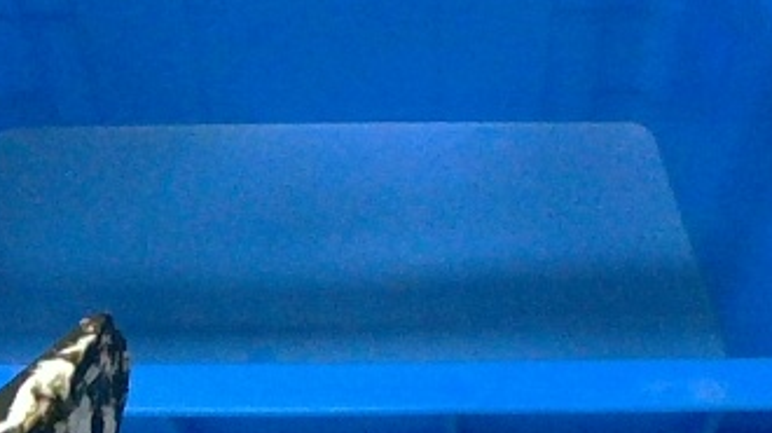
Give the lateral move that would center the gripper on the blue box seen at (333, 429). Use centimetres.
Left: 3.4cm.
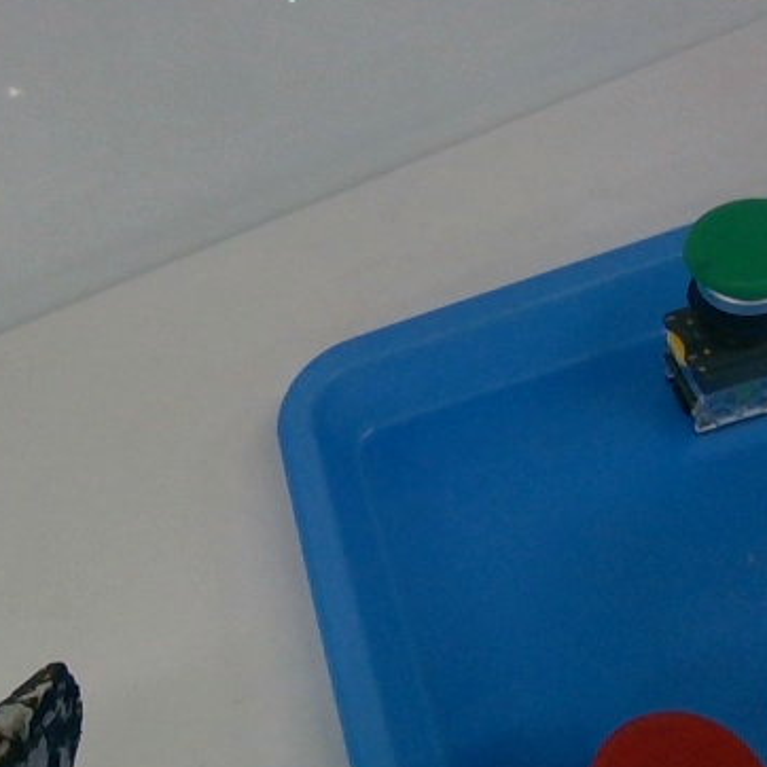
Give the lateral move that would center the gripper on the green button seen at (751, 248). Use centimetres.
Right: 10.4cm.
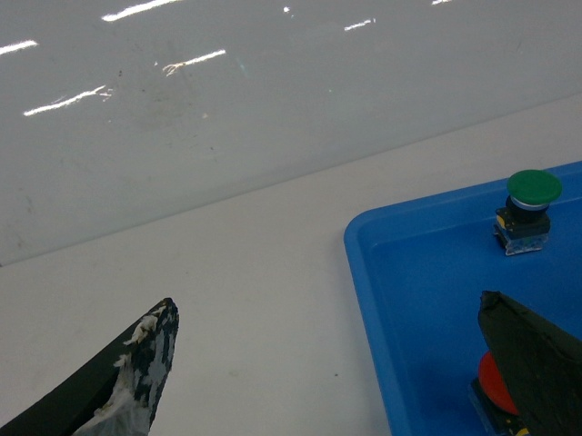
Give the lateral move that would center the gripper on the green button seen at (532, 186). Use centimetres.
Right: 17.8cm.
